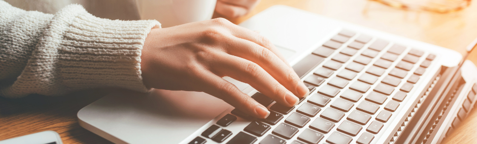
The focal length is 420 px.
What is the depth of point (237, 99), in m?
0.41
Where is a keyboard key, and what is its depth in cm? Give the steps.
Pixel: (307, 64)
Endpoints: (295, 72), (320, 56)
Size in pixels = √((320 − 295)² + (72 − 56)²) = 30 px
Actual size ≈ 3.6 cm
Depth = focal length × actual size ÷ size in pixels = 420 × 3.6 ÷ 30 = 50.4 cm
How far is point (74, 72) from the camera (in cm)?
43.0
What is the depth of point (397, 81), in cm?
47.5
